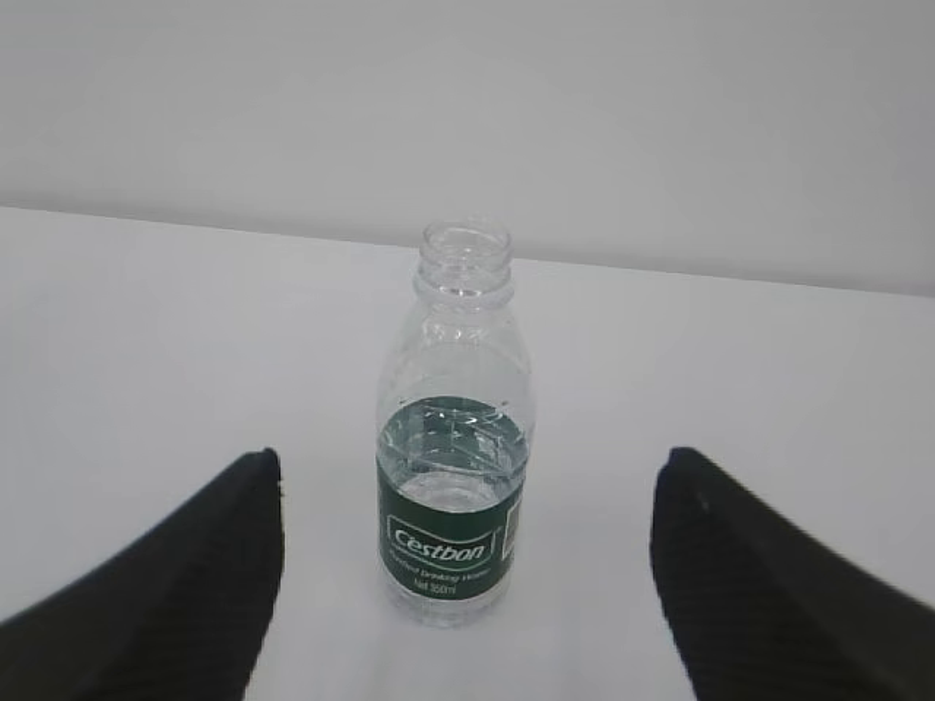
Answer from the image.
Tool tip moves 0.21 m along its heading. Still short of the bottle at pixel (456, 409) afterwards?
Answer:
No.
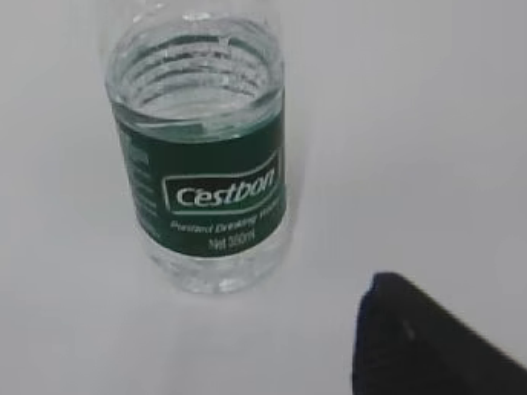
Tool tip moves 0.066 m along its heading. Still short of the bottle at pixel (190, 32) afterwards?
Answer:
Yes.
